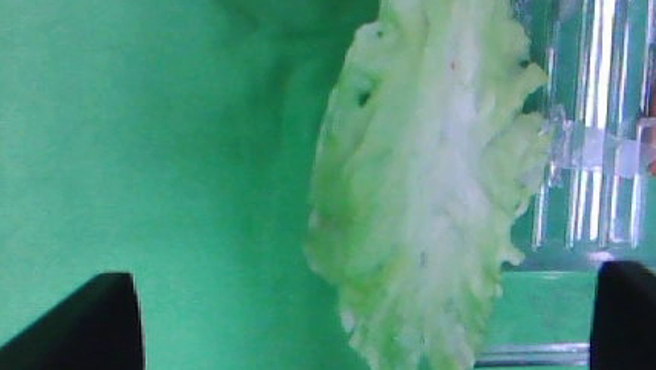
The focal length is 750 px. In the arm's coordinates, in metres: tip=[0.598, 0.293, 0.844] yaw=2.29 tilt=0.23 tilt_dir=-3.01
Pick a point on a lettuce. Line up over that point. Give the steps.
Lettuce: at (432, 155)
Going straight down, the gripper lands at: (343, 264)
Gap right in the picture ≈ 0.024 m
Gap up in the picture ≈ 0.015 m
Picture right, in the arm's axes = (cos(yaw), sin(yaw)) = (cos(2.29), sin(2.29)) = (-0.659, 0.752)
Picture up, in the arm's axes = (-sin(yaw), cos(yaw)) = (-0.752, -0.659)
Move = gap right · picture right + gap up · picture up = 0.024 · (-0.659, 0.752) + 0.015 · (-0.752, -0.659) = (-0.027, 0.008) m
New position = tip + move = (0.598, 0.293) + (-0.027, 0.008) = (0.571, 0.301) m
Distance to move = √((-0.027)² + 0.008²) = 0.028 m
Lined up already (within 0.02 m)? 0.028 ≥ 0.02, so no
